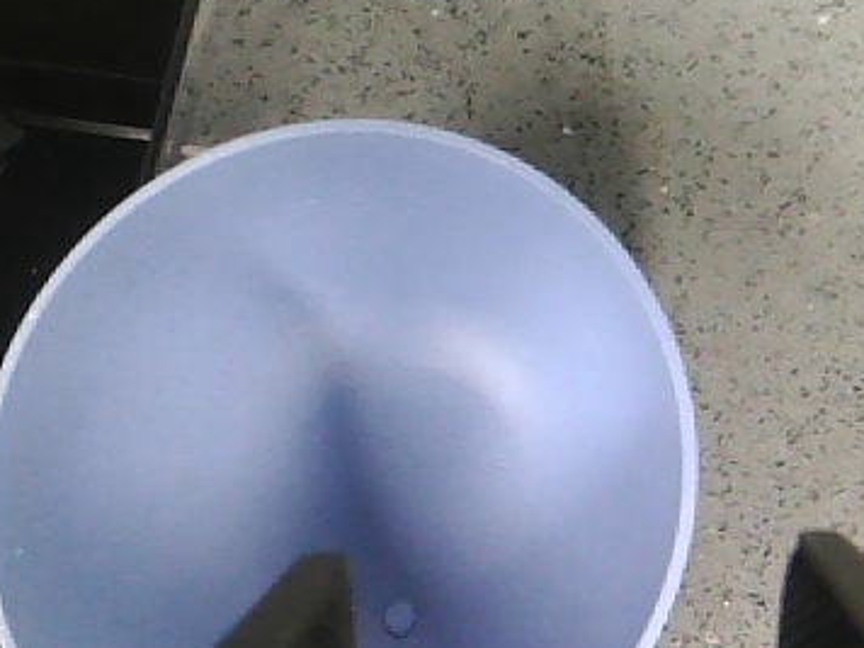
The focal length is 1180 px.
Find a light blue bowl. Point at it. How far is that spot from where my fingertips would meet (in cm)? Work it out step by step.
Where the fingertips would meet: at (579, 629), depth ≈ 11.7 cm
Light blue bowl: at (360, 338), depth ≈ 30.8 cm
Forward = object depth - fingertip depth = 30.8 - 11.7 = 19.1 cm
Right of the fingertips ≈ -5.6 cm
Down from the fingertips ≈ -2.4 cm
Straight-line distance = sqrt(forward^2 + right^2 + down^2) = sqrt(19.1^2 + (-5.6)^2 + (-2.4)^2) = 20.0 cm
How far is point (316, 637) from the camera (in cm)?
9.7
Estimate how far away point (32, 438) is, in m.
0.264
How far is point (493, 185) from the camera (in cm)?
26.1
